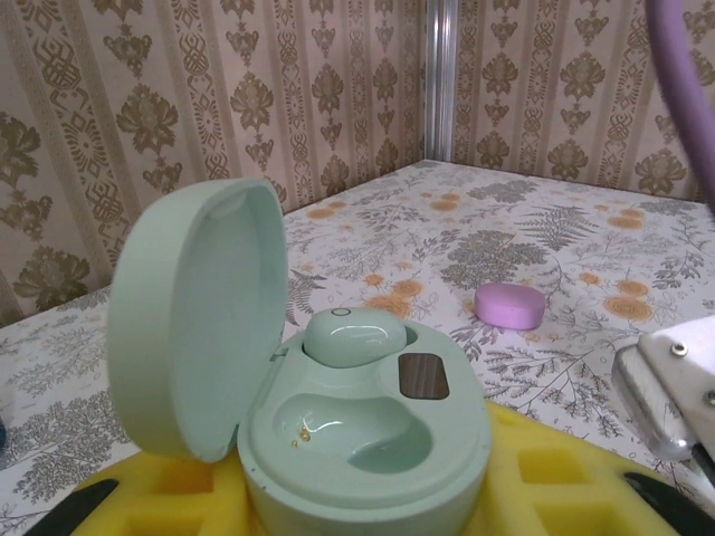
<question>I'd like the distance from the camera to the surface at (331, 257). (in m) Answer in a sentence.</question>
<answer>The surface at (331, 257) is at a depth of 0.513 m.</answer>
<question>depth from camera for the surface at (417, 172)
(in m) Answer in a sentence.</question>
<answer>The z-distance from the camera to the surface at (417, 172) is 0.802 m.</answer>
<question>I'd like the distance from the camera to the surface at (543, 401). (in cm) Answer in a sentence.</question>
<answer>The depth of the surface at (543, 401) is 30.1 cm.</answer>
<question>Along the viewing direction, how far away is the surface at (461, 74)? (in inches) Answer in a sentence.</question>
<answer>The surface at (461, 74) is at a depth of 32.5 in.</answer>
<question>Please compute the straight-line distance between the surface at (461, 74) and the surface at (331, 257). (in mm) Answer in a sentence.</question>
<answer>The distance from the surface at (461, 74) to the surface at (331, 257) is 527 mm.</answer>
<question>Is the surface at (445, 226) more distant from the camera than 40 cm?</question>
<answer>yes</answer>
